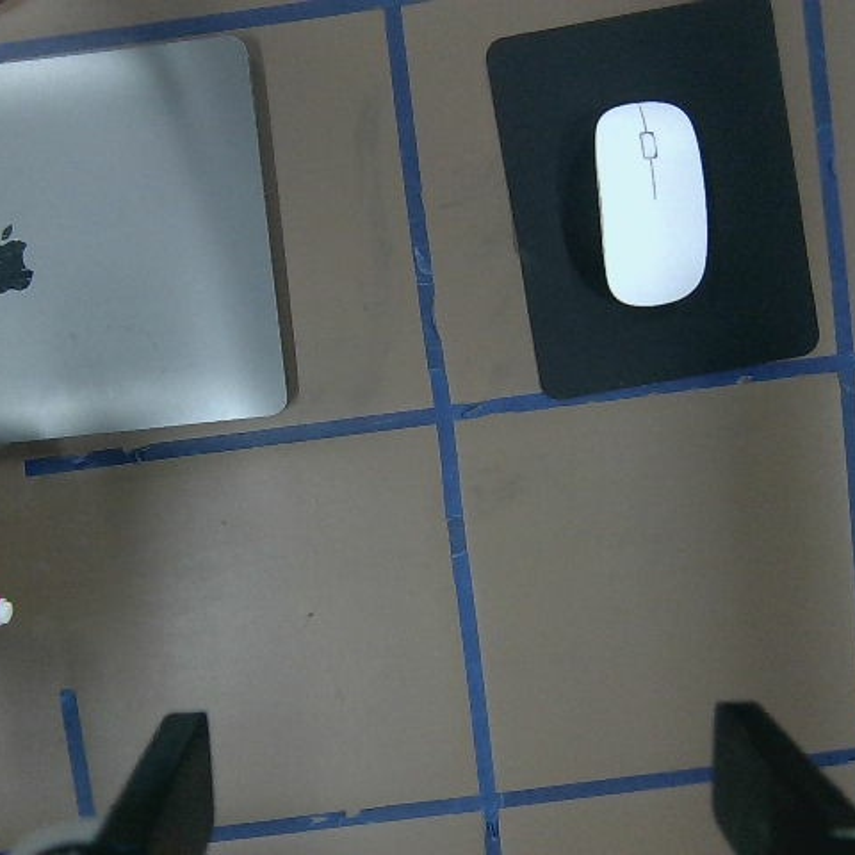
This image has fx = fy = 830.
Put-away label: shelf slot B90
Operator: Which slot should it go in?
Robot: B90
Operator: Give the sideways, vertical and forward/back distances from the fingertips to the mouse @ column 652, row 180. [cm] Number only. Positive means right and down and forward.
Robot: (12.8, -15.9, 31.3)
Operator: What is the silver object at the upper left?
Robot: A closed laptop
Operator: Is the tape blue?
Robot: Yes, it's blue
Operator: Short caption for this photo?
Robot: Desk items on a taped grid
